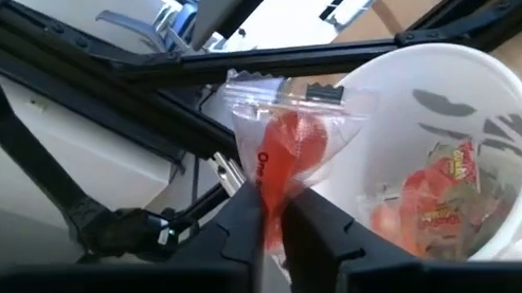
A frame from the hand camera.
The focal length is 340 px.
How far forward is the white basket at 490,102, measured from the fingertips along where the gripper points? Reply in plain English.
In the gripper's forward direction, the gap from the tips to the white basket at 490,102 measures 94 millimeters.
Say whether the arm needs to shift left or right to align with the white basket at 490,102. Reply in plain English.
Horizontally, the white basket at 490,102 is offset from the gripper to the right.
